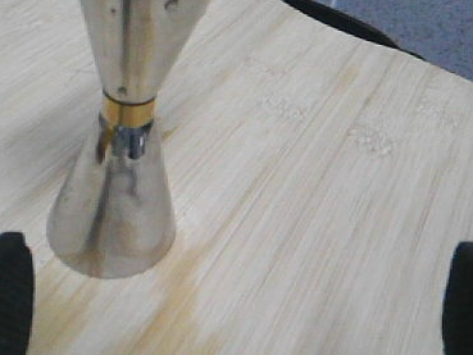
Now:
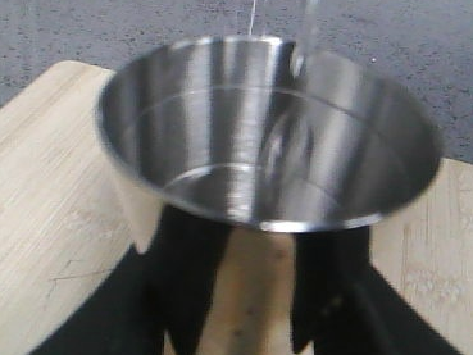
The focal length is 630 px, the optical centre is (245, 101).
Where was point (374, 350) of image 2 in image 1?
on the gripper
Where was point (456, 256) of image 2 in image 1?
[401, 128]
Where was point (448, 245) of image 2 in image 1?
[397, 119]
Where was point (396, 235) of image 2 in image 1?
[356, 103]
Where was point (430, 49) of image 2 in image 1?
out of view
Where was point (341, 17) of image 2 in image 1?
out of view
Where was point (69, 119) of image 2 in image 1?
out of view
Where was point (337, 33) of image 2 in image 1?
out of view
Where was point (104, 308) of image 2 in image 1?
on the gripper
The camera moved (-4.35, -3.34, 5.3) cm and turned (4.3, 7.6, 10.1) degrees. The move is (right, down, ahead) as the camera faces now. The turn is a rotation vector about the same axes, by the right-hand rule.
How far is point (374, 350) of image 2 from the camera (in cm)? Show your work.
Same point in image 1: it moves with the camera, so can't triangulate
Depth ≈ 8.8 cm
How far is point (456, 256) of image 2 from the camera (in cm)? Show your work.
Same point in image 1: (401, 128)
Lens distortion: small
Corrected for the turn = (401, 128) rotated by (-4.3, -7.6, -10.1) degrees = (322, 154)
Shift in x = 322 − 456 = -134 px
Pixels from centre = 322 − 245 = 77 px
Depth = (focal length × move right − pixels from centre × move ahead) / shift = (630 × (-4.35) − 77 × 5.3) / (-134) = (-2740.5 − 408.1) / (-134) = -3148.6 / (-134) = 23.5 cm
